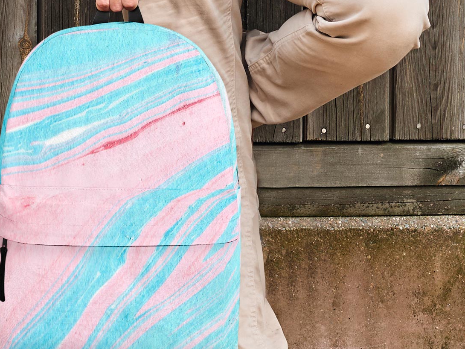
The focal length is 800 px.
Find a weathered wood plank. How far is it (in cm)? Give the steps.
Pixel: (353, 114)
Endpoints: (303, 136), (388, 100)
Apparent size = sqrt((388 - 303)^2 + (136 - 100)^2) = 92 px
Actual size: about 16.2 cm
Distance = focal length * actual size / apparent size = 800 * 16.2 / 92 = 140.9 cm
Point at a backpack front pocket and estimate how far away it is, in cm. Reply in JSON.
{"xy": [117, 270], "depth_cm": 101.2}
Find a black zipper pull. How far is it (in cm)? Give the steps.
Pixel: (2, 271)
Endpoints: (1, 300), (4, 238)
Apparent size = sqrt((4 - 1)^2 + (300 - 238)^2) = 62 px
Actual size: about 8.2 cm
Distance = focal length * actual size / apparent size = 800 * 8.2 / 62 = 105.8 cm
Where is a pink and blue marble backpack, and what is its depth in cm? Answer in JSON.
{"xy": [117, 199], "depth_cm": 100.7}
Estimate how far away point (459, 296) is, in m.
1.38
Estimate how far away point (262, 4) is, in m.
1.35
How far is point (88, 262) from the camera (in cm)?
101.2
